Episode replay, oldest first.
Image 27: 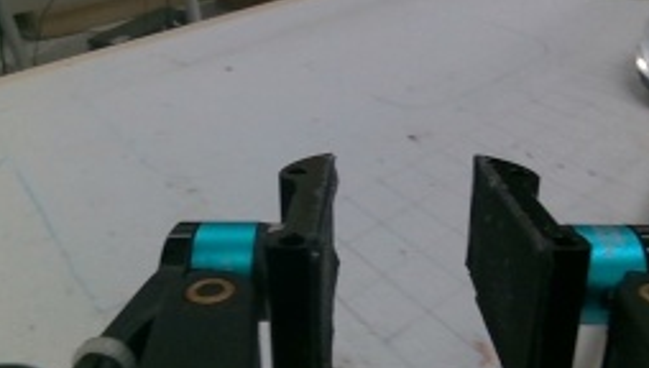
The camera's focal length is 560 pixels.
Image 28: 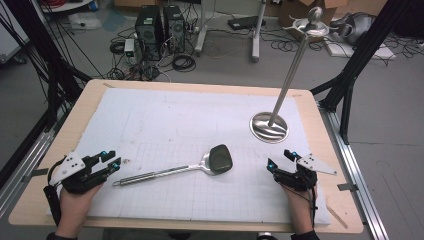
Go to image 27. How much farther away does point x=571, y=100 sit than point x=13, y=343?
~11 cm
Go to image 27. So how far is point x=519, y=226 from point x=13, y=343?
~19 cm
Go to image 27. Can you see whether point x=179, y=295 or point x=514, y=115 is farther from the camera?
point x=514, y=115
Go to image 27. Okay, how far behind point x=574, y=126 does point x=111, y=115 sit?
~5 cm
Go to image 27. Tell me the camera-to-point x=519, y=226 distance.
~8 cm
